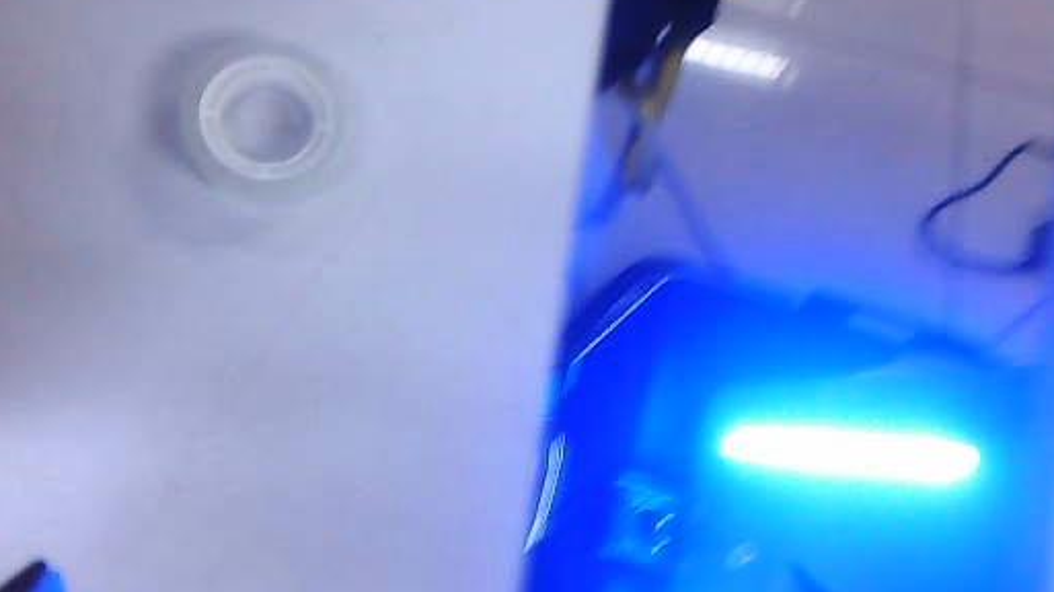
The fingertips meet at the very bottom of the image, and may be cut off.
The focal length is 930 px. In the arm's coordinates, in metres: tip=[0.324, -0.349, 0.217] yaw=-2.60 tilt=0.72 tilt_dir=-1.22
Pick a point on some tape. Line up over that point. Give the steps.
Tape: at (255, 118)
Spot straight below the gripper: (363, 457)
Offset right in the picture ≈ -0.038 m
Offset up in the picture ≈ 0.098 m
Picture right, in the arm's axes = (cos(yaw), sin(yaw)) = (cos(-2.60), sin(-2.60)) = (-0.857, -0.516)
Picture up, in the arm's axes = (-sin(yaw), cos(yaw)) = (0.516, -0.857)
Move = offset right · picture right + offset up · picture up = -0.038 · (-0.857, -0.516) + 0.098 · (0.516, -0.857) = (0.083, -0.064) m
New position = tip + move = (0.324, -0.349) + (0.083, -0.064) = (0.407, -0.413) m
Distance to move = √(0.083² + (-0.064)²) = 0.105 m
Already lined up (within 0.02 m)? 0.105 ≥ 0.02, so no
